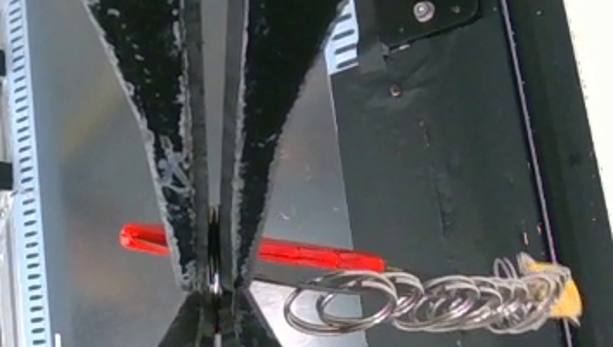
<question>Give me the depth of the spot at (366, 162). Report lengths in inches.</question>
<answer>Around 20.9 inches</answer>
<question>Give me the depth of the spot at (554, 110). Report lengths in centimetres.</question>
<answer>Around 47.5 centimetres</answer>
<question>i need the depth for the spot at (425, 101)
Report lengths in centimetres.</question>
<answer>Around 51.4 centimetres</answer>
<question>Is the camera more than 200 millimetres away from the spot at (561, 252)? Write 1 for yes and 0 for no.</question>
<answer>1</answer>
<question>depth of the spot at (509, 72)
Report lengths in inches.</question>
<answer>Around 19.3 inches</answer>
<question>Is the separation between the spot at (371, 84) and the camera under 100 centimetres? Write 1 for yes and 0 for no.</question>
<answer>1</answer>
